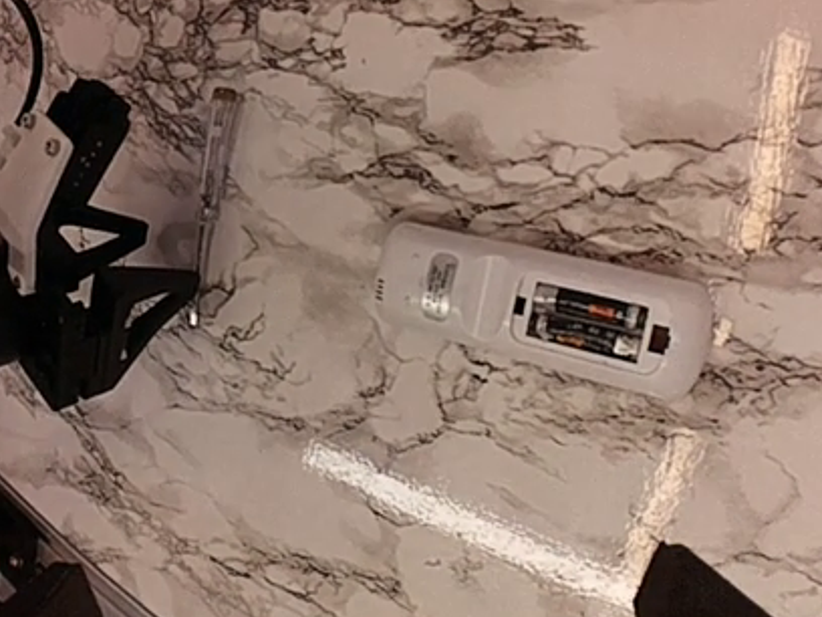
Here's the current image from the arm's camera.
(1) Is the pixel column number of the batteries at (589,321) higher than that of the image's centre column? Answer in JSON.
Solution: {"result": "yes"}
(2) Of the two upright gridlines in a rule-of-thirds overlay, which one, right or left, is more distant from the batteries at (589,321)? Answer in JSON.
Solution: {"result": "left"}
